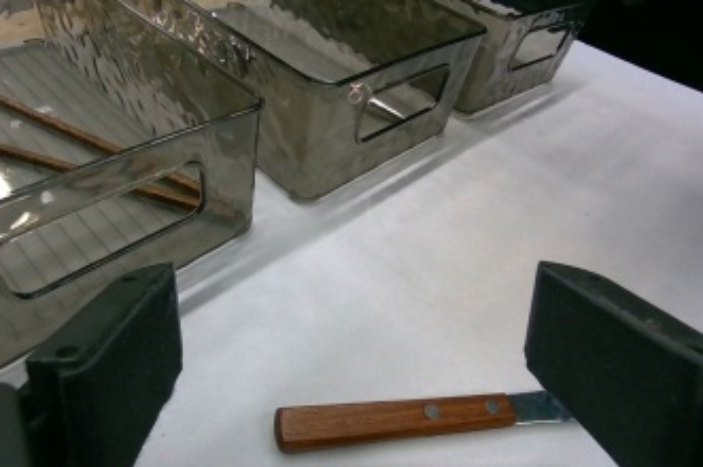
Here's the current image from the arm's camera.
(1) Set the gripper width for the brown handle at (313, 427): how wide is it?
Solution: 0.013 m
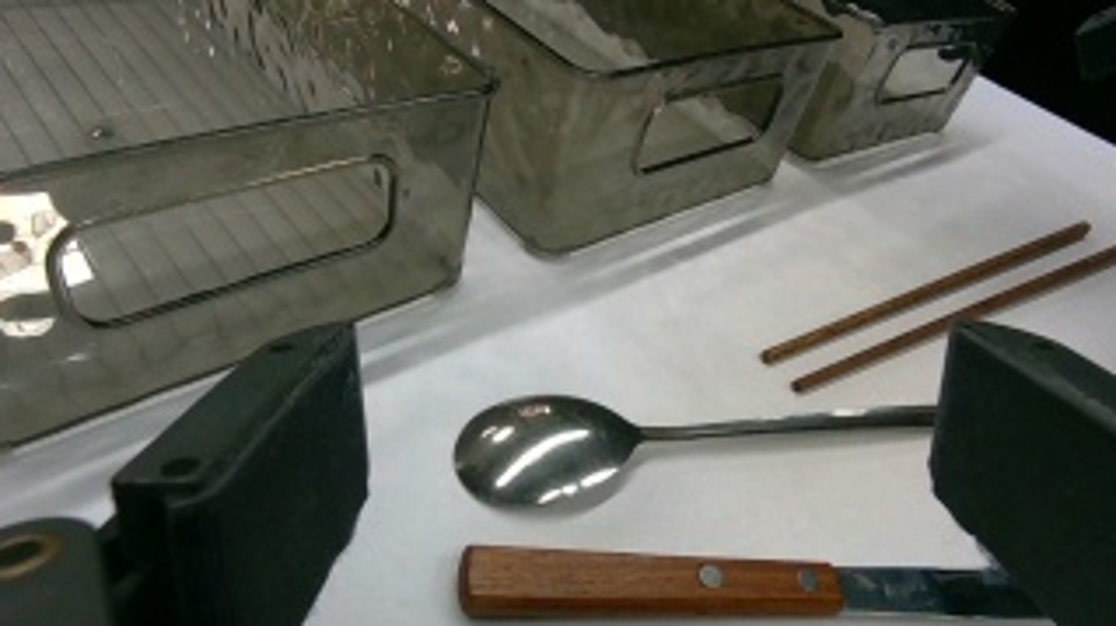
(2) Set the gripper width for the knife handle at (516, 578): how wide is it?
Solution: 0.013 m
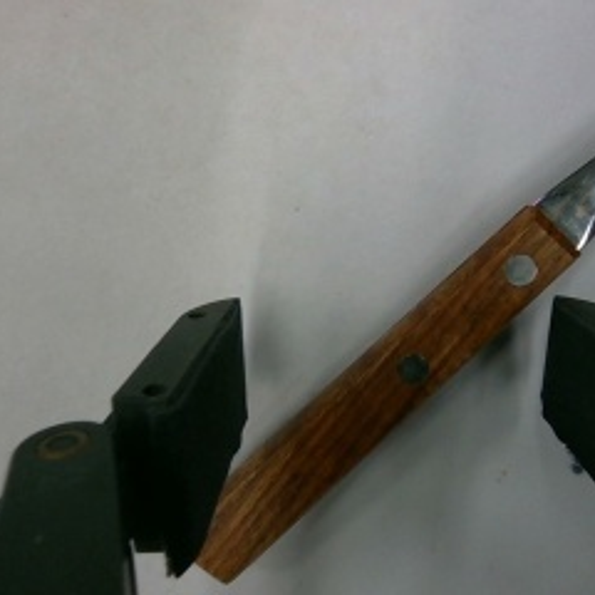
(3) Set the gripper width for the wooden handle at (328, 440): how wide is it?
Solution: 0.015 m
